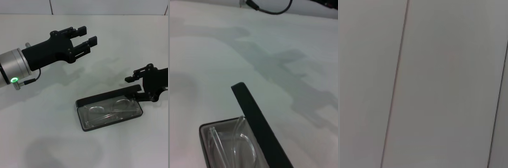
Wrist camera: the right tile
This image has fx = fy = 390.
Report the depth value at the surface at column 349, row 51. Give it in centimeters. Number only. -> 46
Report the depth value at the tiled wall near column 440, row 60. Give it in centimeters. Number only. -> 64
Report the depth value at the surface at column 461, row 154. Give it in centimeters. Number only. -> 75
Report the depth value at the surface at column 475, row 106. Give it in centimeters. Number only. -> 78
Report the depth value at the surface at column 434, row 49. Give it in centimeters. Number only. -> 62
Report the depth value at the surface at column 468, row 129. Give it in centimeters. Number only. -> 76
